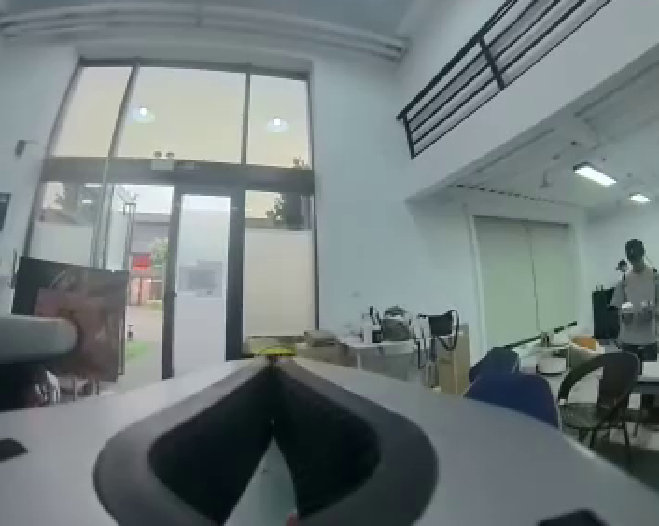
The depth at pixel <299, 241> is 12.6 ft.
The depth at pixel <389, 370> is 11.4 ft.
The depth at pixel <226, 118> is 11.8 ft.
The depth at pixel <392, 198> is 13.6 ft.
The depth at pixel <501, 189> is 15.9 ft.
The depth at pixel <391, 370> is 11.5 ft.
The distance from pixel <392, 198> to pixel <501, 189> is 7.7 ft.
